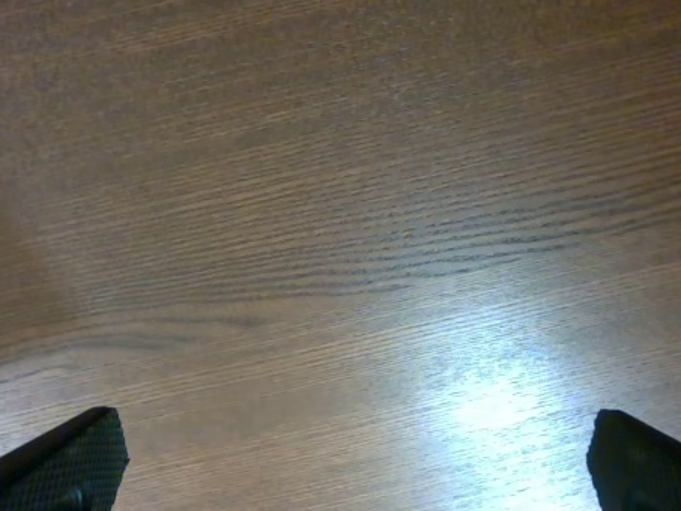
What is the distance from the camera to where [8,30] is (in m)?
0.198

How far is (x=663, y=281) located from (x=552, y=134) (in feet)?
0.337

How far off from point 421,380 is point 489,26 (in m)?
0.175

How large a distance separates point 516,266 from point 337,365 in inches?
4.10

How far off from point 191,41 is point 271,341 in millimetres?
143

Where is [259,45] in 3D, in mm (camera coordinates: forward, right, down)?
(204, -34, -88)

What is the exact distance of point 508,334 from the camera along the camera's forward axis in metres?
0.254

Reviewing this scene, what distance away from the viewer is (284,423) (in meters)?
0.264

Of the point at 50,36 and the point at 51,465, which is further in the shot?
the point at 50,36

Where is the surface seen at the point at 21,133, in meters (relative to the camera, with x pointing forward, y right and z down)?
(0.211, -0.137, -0.053)

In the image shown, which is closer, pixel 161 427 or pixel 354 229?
pixel 354 229

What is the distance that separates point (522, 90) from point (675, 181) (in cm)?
9.2

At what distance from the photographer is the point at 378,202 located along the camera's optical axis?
228 millimetres

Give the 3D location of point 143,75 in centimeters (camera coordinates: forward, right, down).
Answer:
(20.6, -8.3, -7.6)

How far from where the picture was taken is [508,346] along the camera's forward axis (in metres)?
0.256

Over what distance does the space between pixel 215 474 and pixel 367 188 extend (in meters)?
0.179

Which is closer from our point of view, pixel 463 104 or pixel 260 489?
pixel 463 104

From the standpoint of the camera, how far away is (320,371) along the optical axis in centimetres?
25.5

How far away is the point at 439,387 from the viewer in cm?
26.1

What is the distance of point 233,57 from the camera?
0.674 feet

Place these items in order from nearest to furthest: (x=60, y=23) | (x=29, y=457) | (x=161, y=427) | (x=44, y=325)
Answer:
(x=29, y=457) < (x=60, y=23) < (x=44, y=325) < (x=161, y=427)

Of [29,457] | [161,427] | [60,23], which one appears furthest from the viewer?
[161,427]

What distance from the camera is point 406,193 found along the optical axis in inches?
8.95
